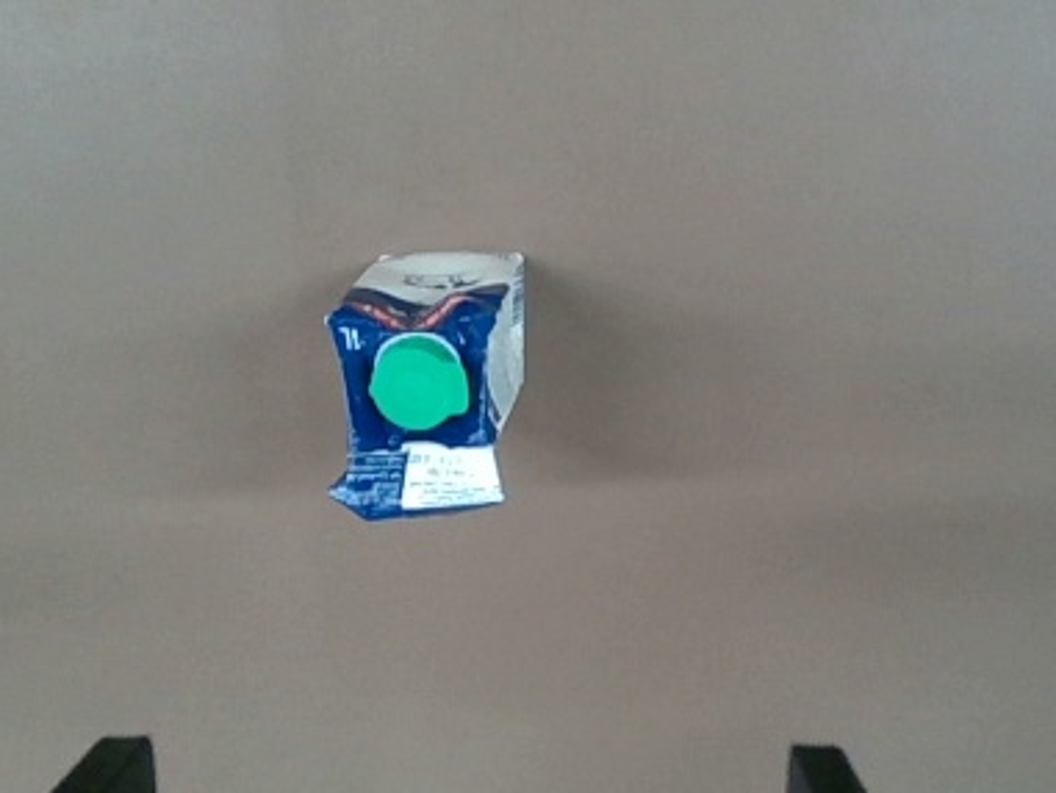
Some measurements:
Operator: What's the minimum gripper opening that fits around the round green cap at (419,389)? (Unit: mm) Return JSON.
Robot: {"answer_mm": 34}
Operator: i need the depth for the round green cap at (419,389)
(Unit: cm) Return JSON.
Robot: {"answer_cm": 37.2}
